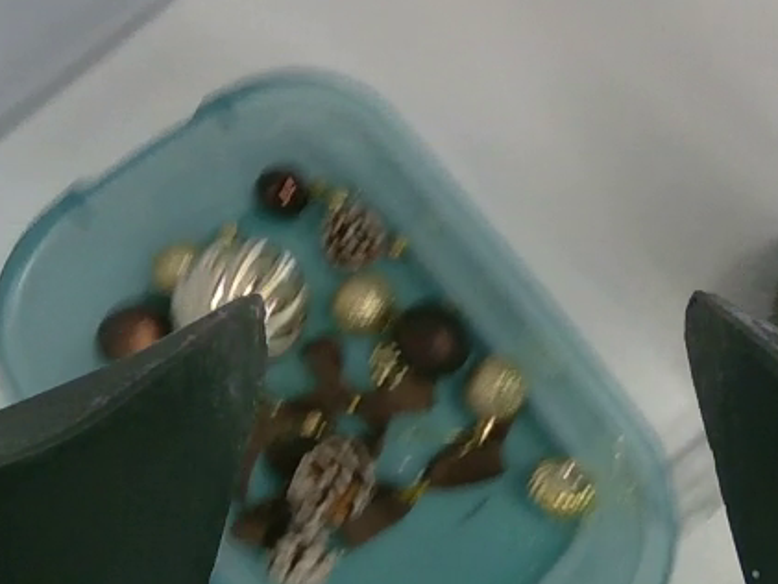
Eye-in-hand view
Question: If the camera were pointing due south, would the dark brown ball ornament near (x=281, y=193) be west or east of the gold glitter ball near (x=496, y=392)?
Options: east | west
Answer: east

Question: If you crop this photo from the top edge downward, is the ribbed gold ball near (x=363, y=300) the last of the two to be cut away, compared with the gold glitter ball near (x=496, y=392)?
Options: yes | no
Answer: no

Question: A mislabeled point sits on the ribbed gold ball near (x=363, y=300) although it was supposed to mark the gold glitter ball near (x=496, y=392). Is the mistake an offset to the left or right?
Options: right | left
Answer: left

